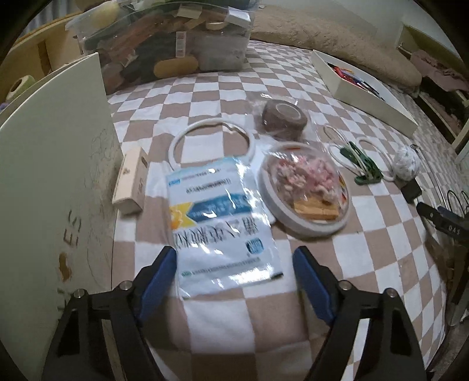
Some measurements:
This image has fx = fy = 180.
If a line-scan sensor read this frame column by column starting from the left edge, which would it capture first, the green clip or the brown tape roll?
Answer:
the brown tape roll
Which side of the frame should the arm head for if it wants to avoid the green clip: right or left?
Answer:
left
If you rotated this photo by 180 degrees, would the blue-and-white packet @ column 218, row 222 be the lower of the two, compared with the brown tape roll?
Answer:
no
